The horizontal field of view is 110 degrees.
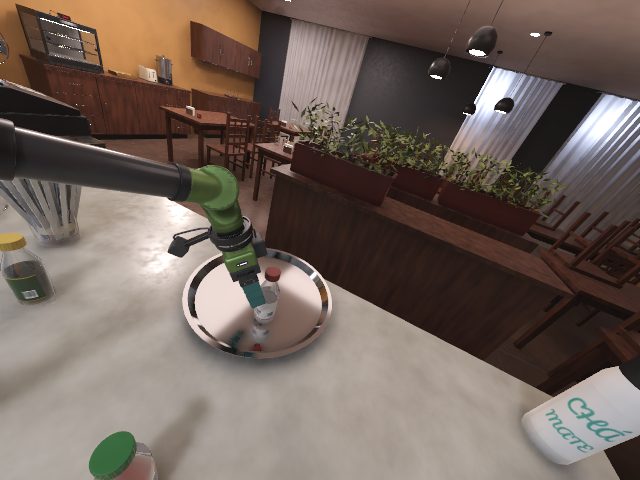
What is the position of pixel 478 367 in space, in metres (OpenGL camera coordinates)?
(0.416, -0.335, -0.594)

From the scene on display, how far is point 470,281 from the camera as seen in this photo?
1282 millimetres

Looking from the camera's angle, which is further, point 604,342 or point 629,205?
point 629,205

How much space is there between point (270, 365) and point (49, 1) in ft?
16.99

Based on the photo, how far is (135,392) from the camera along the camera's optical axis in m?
0.36

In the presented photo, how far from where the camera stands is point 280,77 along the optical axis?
6.00m

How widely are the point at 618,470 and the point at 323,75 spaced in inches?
278.00

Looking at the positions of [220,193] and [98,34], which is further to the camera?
[98,34]

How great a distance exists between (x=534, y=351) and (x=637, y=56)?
3.77 meters

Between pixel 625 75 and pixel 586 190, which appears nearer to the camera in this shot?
pixel 625 75

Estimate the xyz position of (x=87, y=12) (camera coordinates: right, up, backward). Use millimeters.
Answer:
(-3221, 3152, -3131)

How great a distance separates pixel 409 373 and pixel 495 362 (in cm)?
197.8

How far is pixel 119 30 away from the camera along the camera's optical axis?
3.49 m

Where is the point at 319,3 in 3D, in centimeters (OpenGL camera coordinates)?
(-0.9, 429.1, -410.0)

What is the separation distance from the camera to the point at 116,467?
0.674 ft

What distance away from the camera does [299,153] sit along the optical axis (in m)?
1.46

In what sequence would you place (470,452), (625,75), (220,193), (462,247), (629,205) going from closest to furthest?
(220,193)
(470,452)
(462,247)
(625,75)
(629,205)

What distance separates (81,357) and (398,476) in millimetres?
564

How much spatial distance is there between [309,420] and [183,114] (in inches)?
152.14

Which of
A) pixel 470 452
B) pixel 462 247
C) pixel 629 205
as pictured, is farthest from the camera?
pixel 629 205

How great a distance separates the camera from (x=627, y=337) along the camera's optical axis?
1.26m

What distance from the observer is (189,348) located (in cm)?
44.2

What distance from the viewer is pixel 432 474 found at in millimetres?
380
